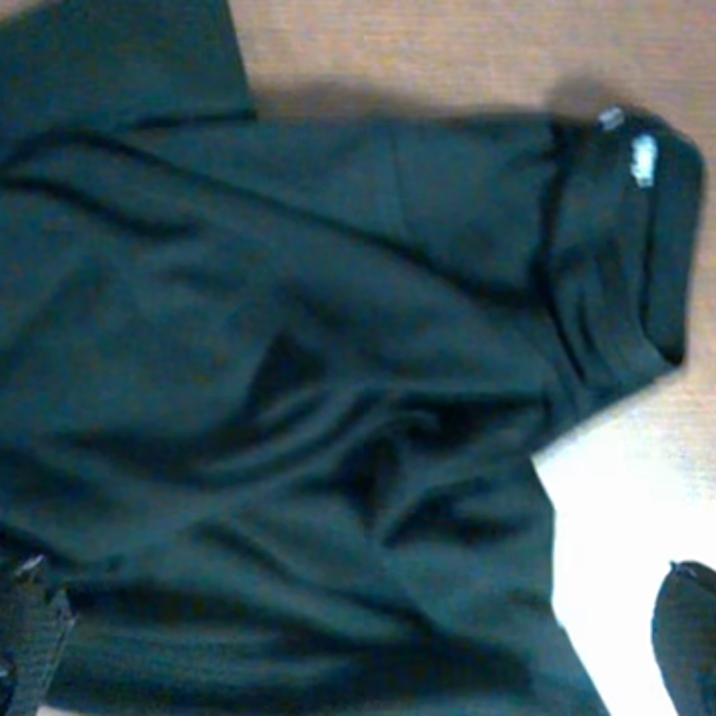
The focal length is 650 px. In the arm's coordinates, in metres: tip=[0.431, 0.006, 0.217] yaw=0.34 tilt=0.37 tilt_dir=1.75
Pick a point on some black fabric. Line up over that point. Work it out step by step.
Black fabric: at (179, 345)
Where the gripper would land: (333, 401)
Error right in the image ≈ -0.075 m
Error up in the image ≈ 0.025 m
Image right, in the arm's axes = (cos(yaw), sin(yaw)) = (cos(0.34), sin(0.34)) = (0.943, 0.333)
Image up, in the arm's axes = (-sin(yaw), cos(yaw)) = (-0.333, 0.943)
Move = error right * image right + error up * image up = -0.075 * (0.943, 0.333) + 0.025 * (-0.333, 0.943) = (-0.079, -0.001) m
New position = tip + move = (0.431, 0.006) + (-0.079, -0.001) = (0.352, 0.005) m
Distance to move = sqrt((-0.079)^2 + (-0.001)^2) = 0.079 m
Already lined up (within 0.02 m)? 0.079 >= 0.02, so no
